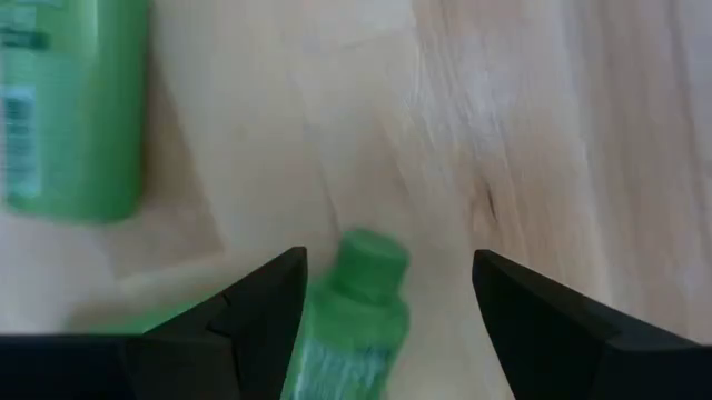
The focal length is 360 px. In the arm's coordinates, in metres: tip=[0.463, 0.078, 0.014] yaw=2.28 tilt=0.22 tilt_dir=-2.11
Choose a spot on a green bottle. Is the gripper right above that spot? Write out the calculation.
Green bottle: at (72, 39)
Spot straight below the gripper: (391, 255)
Gap right in the picture ≈ -0.089 m
Gap up in the picture ≈ 0.065 m
Picture right, in the arm's axes = (cos(yaw), sin(yaw)) = (cos(2.28), sin(2.28)) = (-0.651, 0.759)
Picture up, in the arm's axes = (-sin(yaw), cos(yaw)) = (-0.759, -0.651)
Move = gap right × picture right + gap up × picture up = -0.089 × (-0.651, 0.759) + 0.065 × (-0.759, -0.651) = (0.009, -0.110) m
Goal = tip + move = (0.463, 0.078) + (0.009, -0.110) = (0.472, -0.032) m
Length of the move = √(0.009² + (-0.110)²) = 0.110 m
Lined up (within 0.02 m)? 0.110 ≥ 0.02, so no
